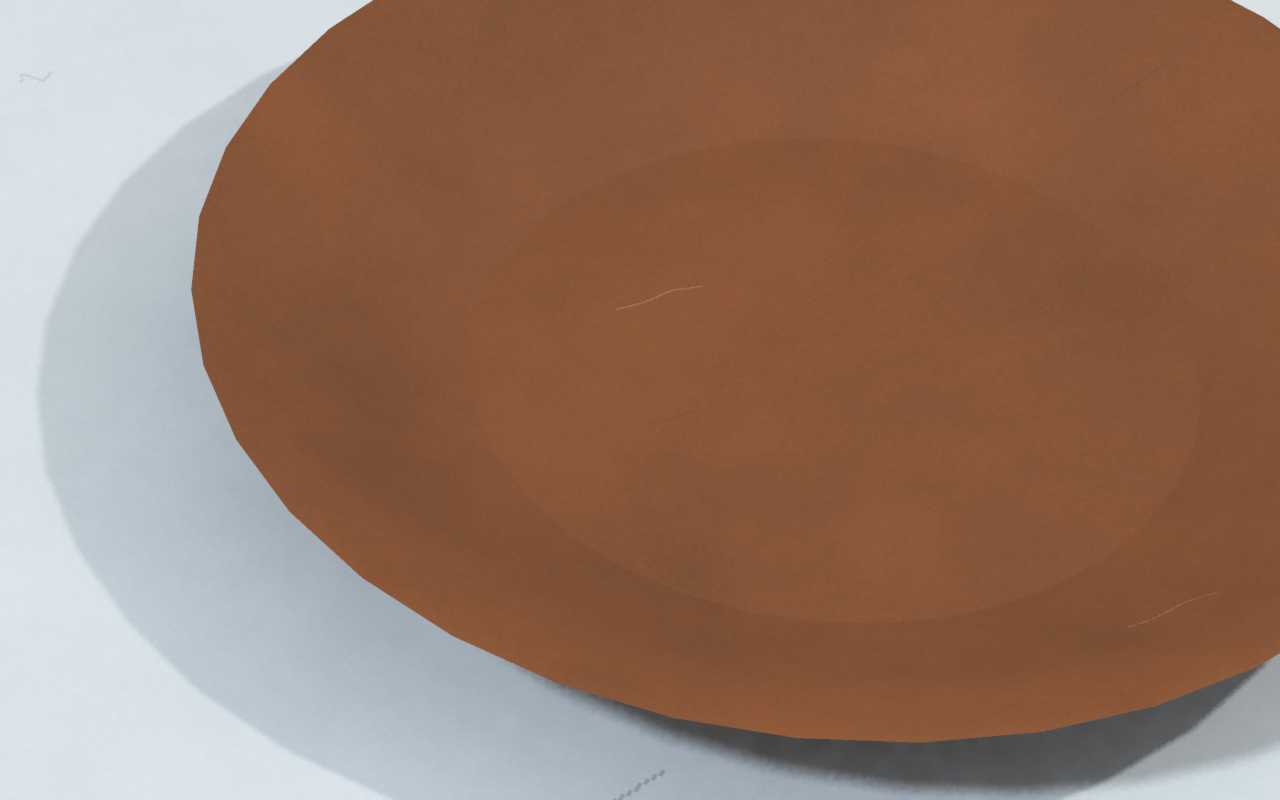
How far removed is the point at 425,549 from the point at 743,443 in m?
0.067

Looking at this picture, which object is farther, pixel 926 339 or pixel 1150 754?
pixel 926 339

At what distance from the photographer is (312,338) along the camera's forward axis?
0.864 metres

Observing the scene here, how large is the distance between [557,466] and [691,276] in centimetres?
5.3

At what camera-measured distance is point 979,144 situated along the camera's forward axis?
0.926m

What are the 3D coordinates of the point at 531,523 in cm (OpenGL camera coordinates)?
(-1.7, -2.0, -84.8)

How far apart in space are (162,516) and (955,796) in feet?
0.451

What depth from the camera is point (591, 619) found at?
82.2 cm

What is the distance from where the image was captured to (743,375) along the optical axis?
0.879 m

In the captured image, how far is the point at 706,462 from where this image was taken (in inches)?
33.98

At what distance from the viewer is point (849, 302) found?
89.5cm

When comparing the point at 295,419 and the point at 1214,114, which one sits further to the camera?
the point at 1214,114

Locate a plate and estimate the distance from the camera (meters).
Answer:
[778,345], 0.885 meters

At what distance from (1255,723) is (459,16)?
19.6 cm

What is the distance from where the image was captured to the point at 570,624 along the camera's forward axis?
0.818 meters

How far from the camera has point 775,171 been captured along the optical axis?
0.920 m

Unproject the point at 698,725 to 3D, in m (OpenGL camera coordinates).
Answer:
(0.009, -0.050, -0.824)

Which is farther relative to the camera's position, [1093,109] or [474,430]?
[1093,109]
